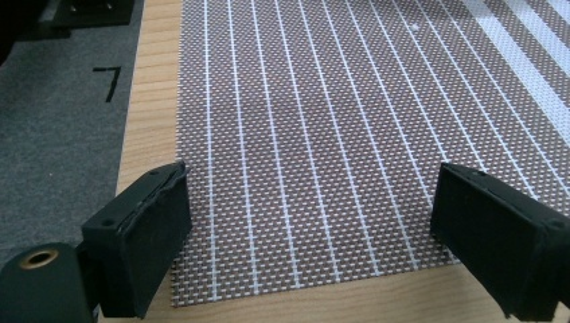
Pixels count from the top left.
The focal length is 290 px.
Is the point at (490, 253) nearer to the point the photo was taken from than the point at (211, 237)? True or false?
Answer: True.
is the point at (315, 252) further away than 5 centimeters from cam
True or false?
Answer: True.
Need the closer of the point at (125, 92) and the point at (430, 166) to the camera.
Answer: The point at (430, 166).
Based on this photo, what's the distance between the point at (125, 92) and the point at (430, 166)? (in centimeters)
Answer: 106.5 centimeters.
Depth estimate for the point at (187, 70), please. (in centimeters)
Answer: 13.4 centimeters.
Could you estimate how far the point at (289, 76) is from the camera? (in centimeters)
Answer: 13.2 centimeters.
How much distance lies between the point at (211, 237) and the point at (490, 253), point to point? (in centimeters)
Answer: 7.9 centimeters.
